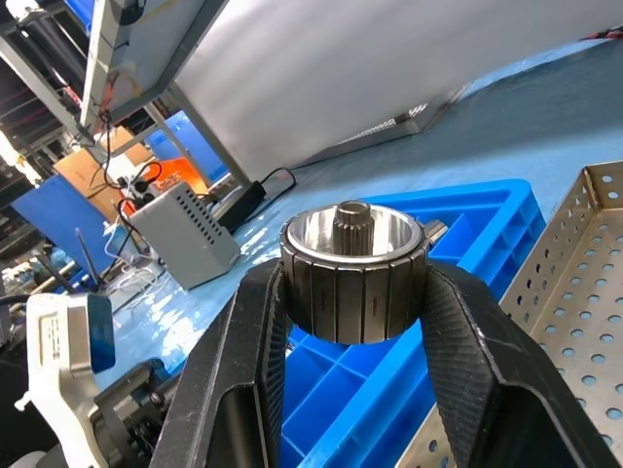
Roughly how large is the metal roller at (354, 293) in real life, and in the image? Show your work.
Physical span ≈ 3.2 cm
Endpoints: (354, 201), (354, 344)
Span in pixels = 344 - 201 = 143 px
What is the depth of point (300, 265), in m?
0.082
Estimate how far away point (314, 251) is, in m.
0.082
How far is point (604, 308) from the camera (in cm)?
22.7
